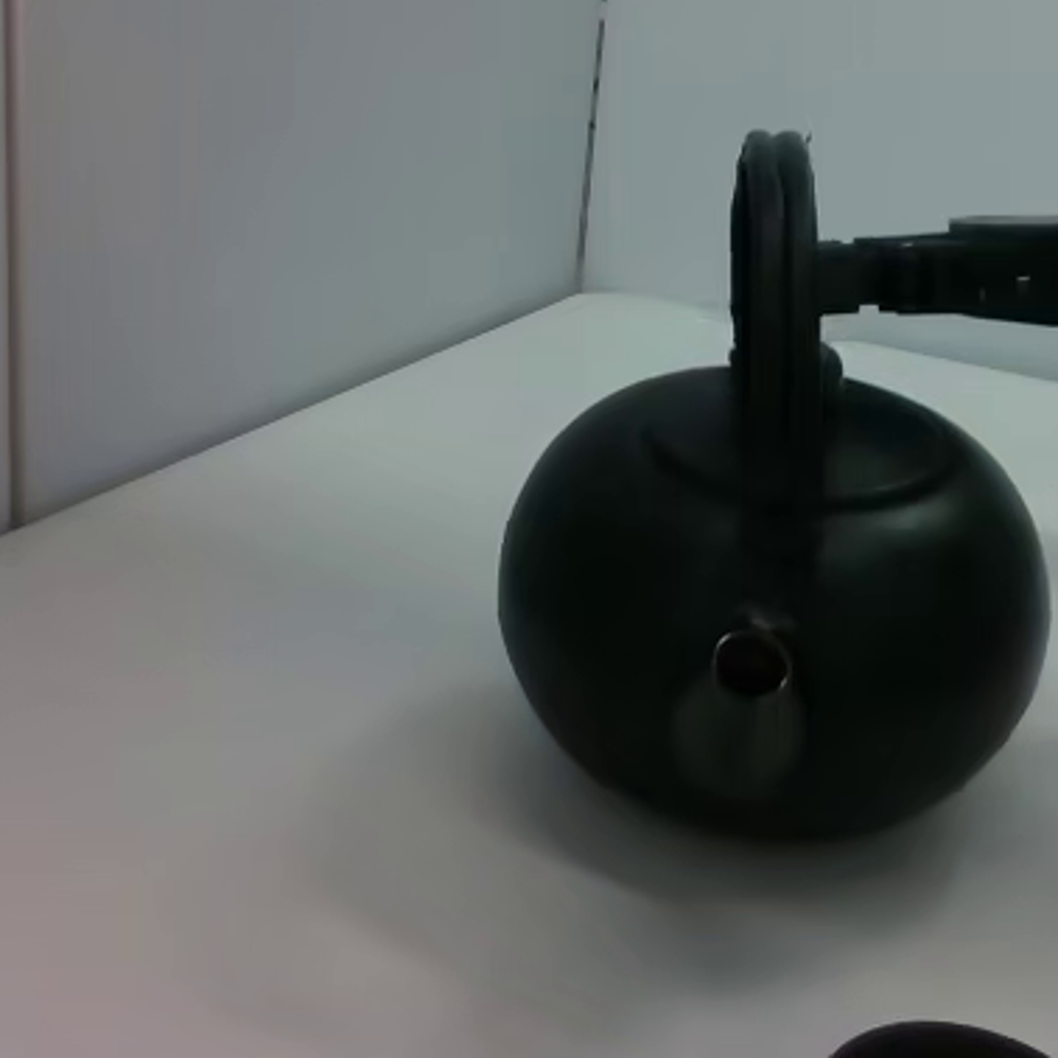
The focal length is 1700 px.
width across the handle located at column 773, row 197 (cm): 1.9
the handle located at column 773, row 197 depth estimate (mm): 371
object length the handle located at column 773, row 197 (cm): 8.2
